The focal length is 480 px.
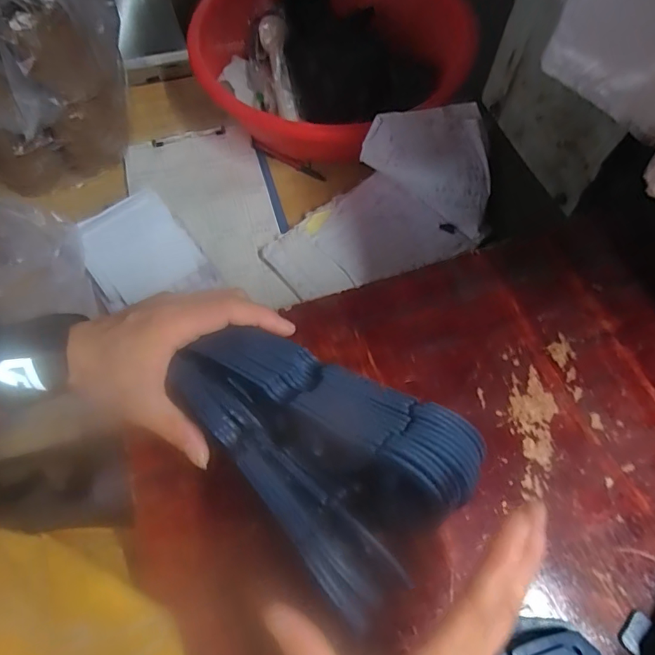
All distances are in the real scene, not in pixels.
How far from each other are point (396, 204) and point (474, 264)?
30.7 cm

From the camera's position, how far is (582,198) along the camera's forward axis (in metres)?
0.45

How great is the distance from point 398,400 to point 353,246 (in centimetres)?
46.5

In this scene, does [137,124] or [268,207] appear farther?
[137,124]

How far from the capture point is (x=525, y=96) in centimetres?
48.5

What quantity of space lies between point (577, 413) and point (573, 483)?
0.05 meters

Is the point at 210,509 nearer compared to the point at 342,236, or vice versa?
the point at 210,509

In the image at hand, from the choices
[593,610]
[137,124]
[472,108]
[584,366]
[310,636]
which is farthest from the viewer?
[137,124]

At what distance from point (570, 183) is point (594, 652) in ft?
1.26

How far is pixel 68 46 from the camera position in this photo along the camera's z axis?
573 millimetres

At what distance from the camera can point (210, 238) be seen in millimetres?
697

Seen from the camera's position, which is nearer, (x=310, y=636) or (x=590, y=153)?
(x=310, y=636)

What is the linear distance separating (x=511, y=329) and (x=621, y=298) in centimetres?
10.2

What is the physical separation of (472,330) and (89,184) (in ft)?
2.07

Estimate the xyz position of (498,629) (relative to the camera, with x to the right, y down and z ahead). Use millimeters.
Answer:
(73, 128, 207)

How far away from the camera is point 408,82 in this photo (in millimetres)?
690

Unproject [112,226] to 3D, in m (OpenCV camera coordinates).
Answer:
(-0.277, -0.130, 0.609)

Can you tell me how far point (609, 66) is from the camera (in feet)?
1.05

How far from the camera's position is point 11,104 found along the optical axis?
597 millimetres

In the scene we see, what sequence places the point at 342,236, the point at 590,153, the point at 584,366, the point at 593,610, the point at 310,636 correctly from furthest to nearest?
the point at 342,236
the point at 590,153
the point at 584,366
the point at 593,610
the point at 310,636

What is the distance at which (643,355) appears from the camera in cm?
37.4

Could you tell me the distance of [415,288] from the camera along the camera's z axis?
1.304 feet

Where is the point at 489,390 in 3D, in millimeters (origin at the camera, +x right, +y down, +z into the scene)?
(122, 47, 361)
